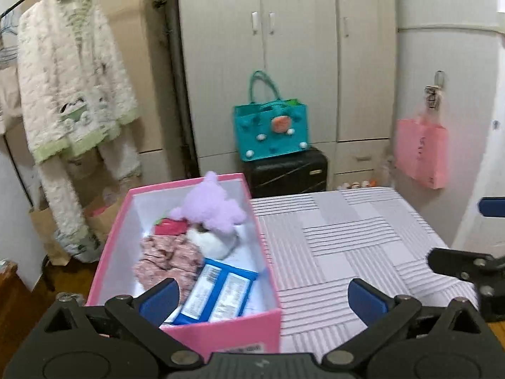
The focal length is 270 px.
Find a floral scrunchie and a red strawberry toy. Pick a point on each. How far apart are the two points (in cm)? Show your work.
Floral scrunchie: pixel (166, 261), depth ≈ 34.7 cm
Red strawberry toy: pixel (169, 227), depth ≈ 38.9 cm
Gap in the image plane ≈ 4.6 cm
Depth gap = 38.9 − 34.7 = 4.2 cm
Distance = √(gap in the image plane² + depth gap²) = √(4.6² + 4.2²) = 6.2 cm
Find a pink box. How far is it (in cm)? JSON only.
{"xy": [222, 330], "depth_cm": 22.2}
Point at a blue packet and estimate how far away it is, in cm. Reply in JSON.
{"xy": [219, 293], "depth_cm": 34.5}
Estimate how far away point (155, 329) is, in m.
0.073
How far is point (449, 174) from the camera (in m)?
0.890
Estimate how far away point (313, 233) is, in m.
0.482
